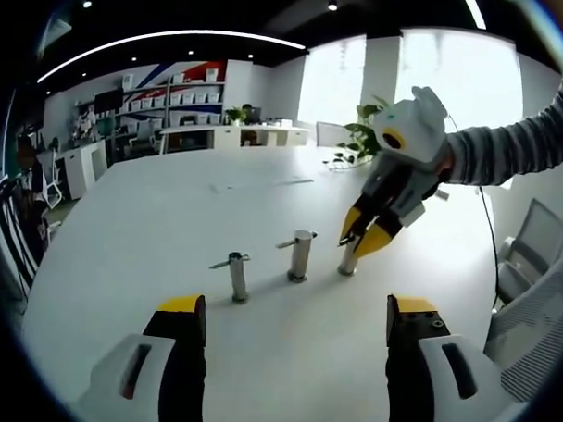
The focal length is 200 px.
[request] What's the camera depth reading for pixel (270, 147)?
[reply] roughly 3.5ft
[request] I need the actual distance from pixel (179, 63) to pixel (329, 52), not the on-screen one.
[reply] roughly 11.9ft
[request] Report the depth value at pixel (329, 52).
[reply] roughly 9.4ft
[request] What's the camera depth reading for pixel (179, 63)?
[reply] roughly 11.2ft
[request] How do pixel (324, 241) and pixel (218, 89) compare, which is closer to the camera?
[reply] pixel (324, 241)
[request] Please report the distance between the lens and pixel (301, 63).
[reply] roughly 11.9ft
